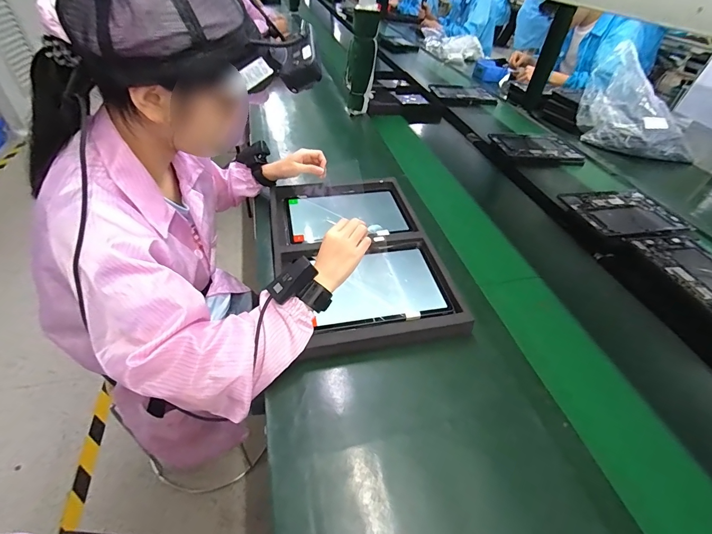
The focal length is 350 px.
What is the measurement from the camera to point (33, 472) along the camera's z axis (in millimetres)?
1028

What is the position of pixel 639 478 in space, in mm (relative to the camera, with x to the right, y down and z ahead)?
(366, 273, 449)

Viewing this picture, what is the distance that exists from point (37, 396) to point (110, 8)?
4.585ft

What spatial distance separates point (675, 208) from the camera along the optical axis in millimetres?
1168

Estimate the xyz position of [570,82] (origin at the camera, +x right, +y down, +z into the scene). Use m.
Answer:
(0.952, -0.820, 1.544)

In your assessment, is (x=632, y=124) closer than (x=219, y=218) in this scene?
Yes

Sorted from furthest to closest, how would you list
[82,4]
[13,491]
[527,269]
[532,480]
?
[13,491] > [527,269] > [532,480] > [82,4]

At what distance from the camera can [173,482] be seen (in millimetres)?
1031

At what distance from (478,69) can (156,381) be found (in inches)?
73.25

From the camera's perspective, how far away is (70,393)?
118.1 centimetres

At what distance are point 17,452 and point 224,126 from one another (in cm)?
129.0

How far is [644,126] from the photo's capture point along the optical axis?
3.628ft

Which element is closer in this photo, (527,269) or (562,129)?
(527,269)

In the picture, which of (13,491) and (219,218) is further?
(219,218)

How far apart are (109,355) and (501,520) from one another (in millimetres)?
514

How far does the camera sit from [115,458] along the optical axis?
1.05m

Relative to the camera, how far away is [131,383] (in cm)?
41.4

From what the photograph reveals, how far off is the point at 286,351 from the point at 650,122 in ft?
4.40

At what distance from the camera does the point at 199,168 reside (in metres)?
0.62

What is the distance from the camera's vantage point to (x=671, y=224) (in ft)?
2.70

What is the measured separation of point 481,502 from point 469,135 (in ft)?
3.45

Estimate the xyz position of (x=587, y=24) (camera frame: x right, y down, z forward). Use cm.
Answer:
(104.7, -109.7, 157.0)

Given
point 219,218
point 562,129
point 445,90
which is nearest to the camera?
point 562,129
